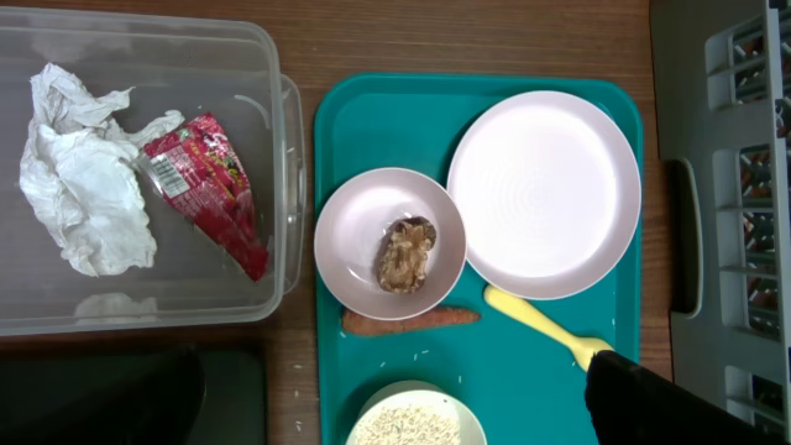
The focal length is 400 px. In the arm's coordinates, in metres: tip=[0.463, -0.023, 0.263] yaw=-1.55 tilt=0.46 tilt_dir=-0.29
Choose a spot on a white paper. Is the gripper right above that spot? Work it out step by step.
White paper: at (78, 183)
Going straight down, the gripper lands at: (351, 256)
Error right in the picture: about -0.200 m
Error up in the picture: about 0.057 m
Picture right, in the arm's axes = (cos(yaw), sin(yaw)) = (cos(-1.55), sin(-1.55)) = (0.021, -1.000)
Picture up, in the arm's axes = (-sin(yaw), cos(yaw)) = (1.000, 0.021)
Move = error right * picture right + error up * picture up = -0.200 * (0.021, -1.000) + 0.057 * (1.000, 0.021) = (0.053, 0.201) m
Target = tip + move = (0.463, -0.023) + (0.053, 0.201) = (0.516, 0.178) m
Distance to move = sqrt(0.053^2 + 0.201^2) = 0.208 m
Lined up (within 0.02 m)? 0.208 >= 0.02, so no
